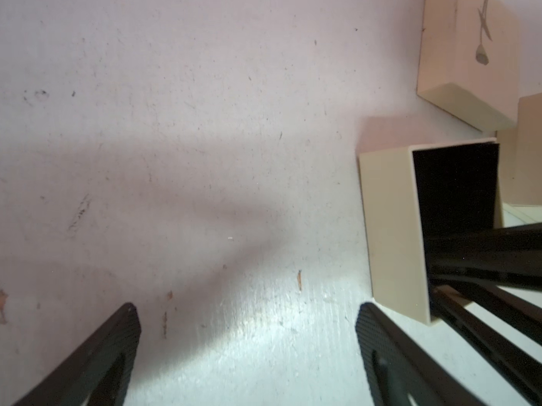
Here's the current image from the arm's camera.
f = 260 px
How far off are the gripper fingertips from the box at (470,39)?
22.5 centimetres
